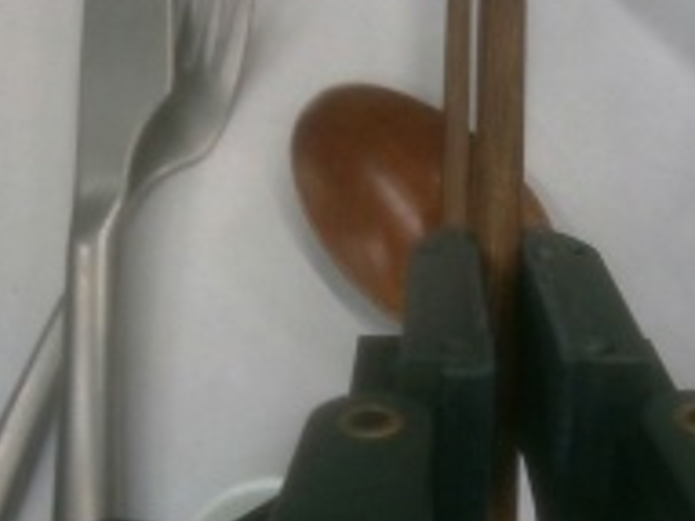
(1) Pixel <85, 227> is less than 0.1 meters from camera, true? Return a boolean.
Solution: False
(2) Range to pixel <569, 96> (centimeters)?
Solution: About 18.2 centimeters
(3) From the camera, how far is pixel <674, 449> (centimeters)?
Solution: About 6.2 centimeters
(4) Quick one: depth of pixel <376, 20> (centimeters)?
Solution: About 19.0 centimeters
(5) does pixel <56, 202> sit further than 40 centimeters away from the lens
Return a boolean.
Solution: False
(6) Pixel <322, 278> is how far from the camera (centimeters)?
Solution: About 17.5 centimeters
